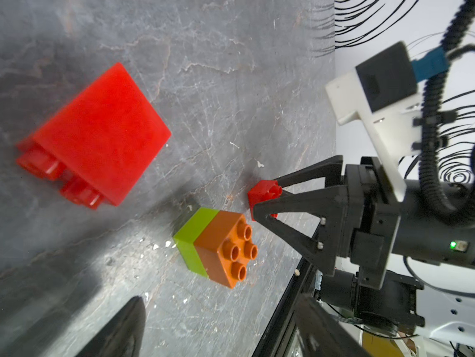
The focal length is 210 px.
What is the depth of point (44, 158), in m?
0.062
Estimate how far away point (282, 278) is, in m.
0.300
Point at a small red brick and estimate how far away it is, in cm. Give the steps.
Position in the image: (262, 193)
Edges: (249, 207), (277, 181)
Apparent size = √((277 − 249)² + (207 − 181)²) = 38 px
Actual size ≈ 4.0 cm
Depth = focal length × actual size / apparent size = 210 × 4.0 / 38 = 22.1 cm
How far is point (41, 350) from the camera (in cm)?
8.6
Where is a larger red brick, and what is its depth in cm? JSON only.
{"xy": [97, 135], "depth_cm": 7.0}
